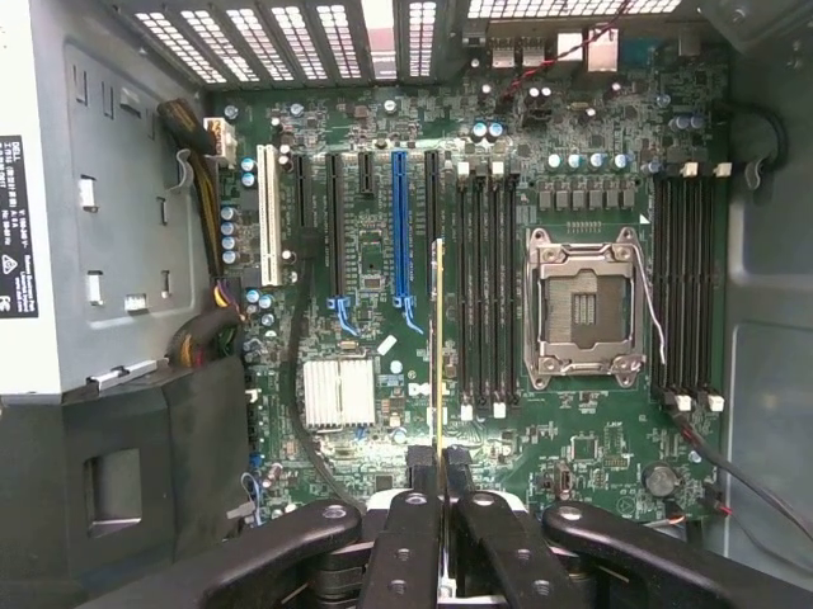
> Would the heatsink at (339, 386) make it through a 2.5 inches-wide passage?
yes
> Using depth, how far is the board at (588, 424) from the CPU socket at (586, 303)? Give it in inches. Tell me briefly.
Around 3.1 inches.
